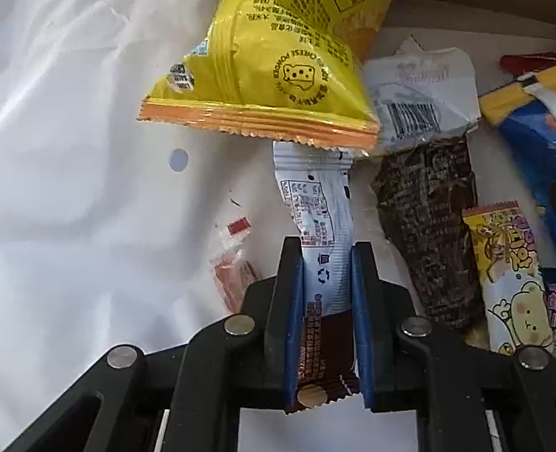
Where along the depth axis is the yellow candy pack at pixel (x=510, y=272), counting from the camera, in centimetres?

14.0 cm

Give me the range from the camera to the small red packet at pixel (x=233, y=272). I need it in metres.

0.162 m

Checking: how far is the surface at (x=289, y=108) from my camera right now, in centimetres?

9.8 cm

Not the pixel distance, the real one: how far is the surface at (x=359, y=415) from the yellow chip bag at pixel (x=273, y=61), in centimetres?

14.7 cm

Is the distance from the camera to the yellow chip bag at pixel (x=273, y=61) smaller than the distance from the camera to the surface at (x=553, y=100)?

yes

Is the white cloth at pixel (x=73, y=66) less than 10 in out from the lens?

yes

